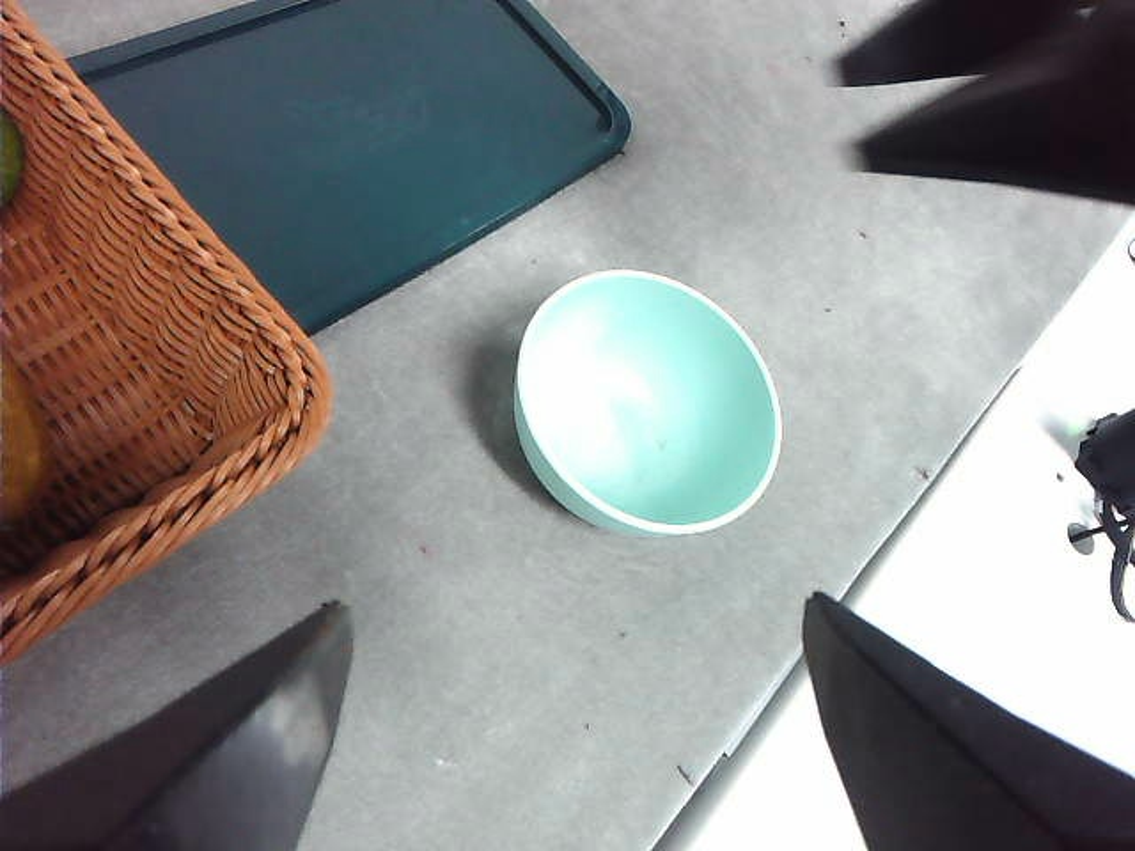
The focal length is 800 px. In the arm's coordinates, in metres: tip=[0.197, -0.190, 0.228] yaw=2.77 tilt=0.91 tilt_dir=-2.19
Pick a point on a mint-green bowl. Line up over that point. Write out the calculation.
Mint-green bowl: pixel (648, 401)
Going straight down, the gripper lands at: (415, 773)
Offset right in the image ≈ 0.098 m
Offset up in the image ≈ 0.175 m
Image right, in the arm's axes = (cos(yaw), sin(yaw)) = (cos(2.77), sin(2.77)) = (-0.932, 0.363)
Image up, in the arm's axes = (-sin(yaw), cos(yaw)) = (-0.363, -0.932)
Move = offset right × image right + offset up × image up = 0.098 × (-0.932, 0.363) + 0.175 × (-0.363, -0.932) = (-0.155, -0.128) m
New position = tip + move = (0.197, -0.190) + (-0.155, -0.128) = (0.042, -0.318) m
Length of the move = √((-0.155)² + (-0.128)²) = 0.201 m
Lined up before moving (within 0.02 m)? 0.201 ≥ 0.02, so no
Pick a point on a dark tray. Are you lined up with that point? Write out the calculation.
Dark tray: pixel (357, 144)
Going straight down, the gripper lands at: (415, 773)
Offset right in the image ≈ -0.058 m
Offset up in the image ≈ 0.281 m
Image right, in the arm's axes = (cos(yaw), sin(yaw)) = (cos(2.77), sin(2.77)) = (-0.932, 0.363)
Image up, in the arm's axes = (-sin(yaw), cos(yaw)) = (-0.363, -0.932)
Move = offset right × image right + offset up × image up = -0.058 × (-0.932, 0.363) + 0.281 × (-0.363, -0.932) = (-0.048, -0.283) m
New position = tip + move = (0.197, -0.190) + (-0.048, -0.283) = (0.149, -0.473) m
Length of the move = √((-0.048)² + (-0.283)²) = 0.287 m
Lined up (within 0.02 m)? 0.287 ≥ 0.02, so no
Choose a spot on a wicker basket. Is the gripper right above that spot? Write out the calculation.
Wicker basket: pixel (144, 408)
Going straight down, the gripper lands at: (415, 773)
Offset right in the image ≈ -0.116 m
Offset up in the image ≈ 0.122 m
Image right, in the arm's axes = (cos(yaw), sin(yaw)) = (cos(2.77), sin(2.77)) = (-0.932, 0.363)
Image up, in the arm's axes = (-sin(yaw), cos(yaw)) = (-0.363, -0.932)
Move = offset right × image right + offset up × image up = -0.116 × (-0.932, 0.363) + 0.122 × (-0.363, -0.932) = (0.064, -0.156) m
New position = tip + move = (0.197, -0.190) + (0.064, -0.156) = (0.261, -0.346) m
Length of the move = √(0.064² + (-0.156)²) = 0.169 m
Lined up (within 0.02 m)? 0.169 ≥ 0.02, so no
